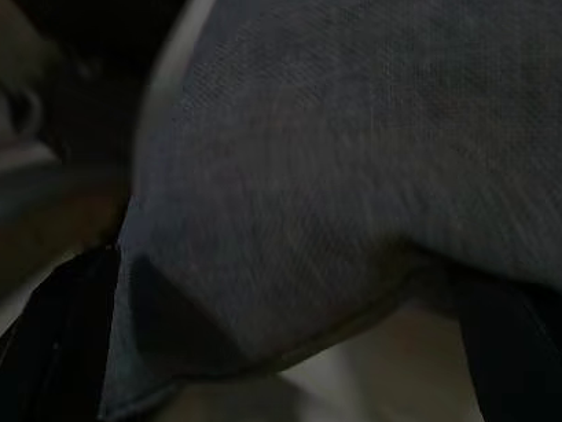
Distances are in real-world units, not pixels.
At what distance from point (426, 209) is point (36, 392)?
0.062 m

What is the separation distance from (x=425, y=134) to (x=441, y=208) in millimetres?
13

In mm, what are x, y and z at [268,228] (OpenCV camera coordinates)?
(-2, 3, 102)

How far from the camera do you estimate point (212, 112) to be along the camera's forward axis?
0.111 metres

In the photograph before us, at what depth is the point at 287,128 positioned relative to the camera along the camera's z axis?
9.9 cm

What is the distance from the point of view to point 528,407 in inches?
3.28

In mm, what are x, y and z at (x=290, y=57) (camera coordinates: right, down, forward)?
(2, -29, 104)

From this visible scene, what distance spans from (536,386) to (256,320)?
0.154 feet

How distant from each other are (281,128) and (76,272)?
1.78 inches

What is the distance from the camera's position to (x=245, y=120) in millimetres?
104

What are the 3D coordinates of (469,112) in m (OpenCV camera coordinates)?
(0.032, -0.017, 0.095)

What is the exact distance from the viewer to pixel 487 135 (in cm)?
9.2

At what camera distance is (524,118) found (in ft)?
0.298

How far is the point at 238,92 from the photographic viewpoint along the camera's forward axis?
10.8 cm

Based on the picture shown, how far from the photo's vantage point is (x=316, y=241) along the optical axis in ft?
0.323

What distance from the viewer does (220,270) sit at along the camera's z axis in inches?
4.23

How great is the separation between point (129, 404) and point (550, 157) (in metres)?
0.092

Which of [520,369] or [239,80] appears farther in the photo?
[239,80]

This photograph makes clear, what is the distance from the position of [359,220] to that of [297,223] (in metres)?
0.011

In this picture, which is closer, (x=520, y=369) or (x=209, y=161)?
(x=520, y=369)
